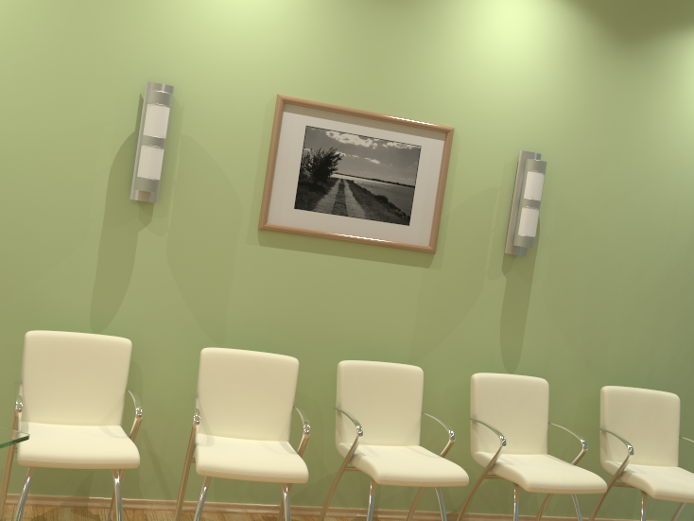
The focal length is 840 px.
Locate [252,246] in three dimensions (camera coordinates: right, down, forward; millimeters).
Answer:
(-484, -73, 4292)

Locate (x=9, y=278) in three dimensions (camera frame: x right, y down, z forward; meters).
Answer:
(-1.60, 0.09, 3.94)

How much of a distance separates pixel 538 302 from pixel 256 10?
2.25 meters

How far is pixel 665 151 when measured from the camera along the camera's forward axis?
198 inches

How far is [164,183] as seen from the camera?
4.12 meters

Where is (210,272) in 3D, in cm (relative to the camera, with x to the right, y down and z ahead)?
(-69, 6, 424)

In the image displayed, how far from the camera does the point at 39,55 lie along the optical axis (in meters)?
3.89

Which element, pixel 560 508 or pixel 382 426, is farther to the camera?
pixel 560 508

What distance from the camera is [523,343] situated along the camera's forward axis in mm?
4835

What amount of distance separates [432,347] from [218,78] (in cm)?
185

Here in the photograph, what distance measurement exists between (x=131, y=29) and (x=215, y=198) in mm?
909

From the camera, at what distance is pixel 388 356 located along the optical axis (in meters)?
4.58

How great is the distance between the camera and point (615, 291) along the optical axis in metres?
5.00

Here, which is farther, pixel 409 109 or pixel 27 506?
pixel 409 109

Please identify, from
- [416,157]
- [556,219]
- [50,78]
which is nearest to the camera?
[50,78]

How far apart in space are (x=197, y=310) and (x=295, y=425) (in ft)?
2.67

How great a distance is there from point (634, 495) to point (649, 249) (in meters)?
1.50

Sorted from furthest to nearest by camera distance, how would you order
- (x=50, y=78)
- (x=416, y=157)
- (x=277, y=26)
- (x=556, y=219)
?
(x=556, y=219), (x=416, y=157), (x=277, y=26), (x=50, y=78)

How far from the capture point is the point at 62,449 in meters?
3.41

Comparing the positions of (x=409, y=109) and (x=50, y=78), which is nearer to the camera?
(x=50, y=78)

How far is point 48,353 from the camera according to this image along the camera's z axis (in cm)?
384

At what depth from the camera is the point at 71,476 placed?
4.11 meters

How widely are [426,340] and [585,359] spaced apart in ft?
3.35
